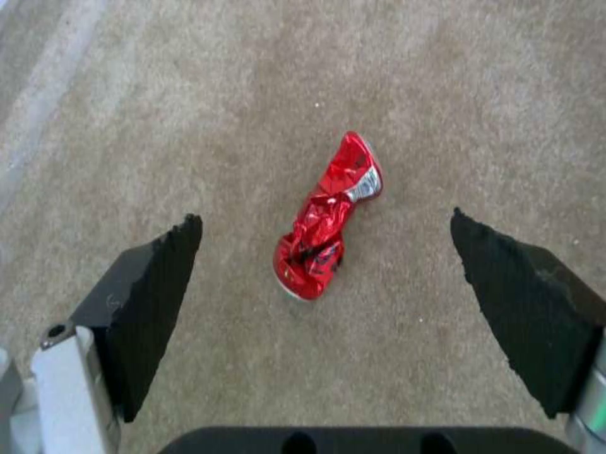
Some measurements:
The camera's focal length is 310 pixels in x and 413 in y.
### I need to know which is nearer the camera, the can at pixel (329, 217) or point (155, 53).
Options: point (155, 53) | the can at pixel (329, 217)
the can at pixel (329, 217)

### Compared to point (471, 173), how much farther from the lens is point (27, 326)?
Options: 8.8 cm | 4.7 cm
8.8 cm

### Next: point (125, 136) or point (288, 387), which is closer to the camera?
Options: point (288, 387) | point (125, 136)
point (288, 387)

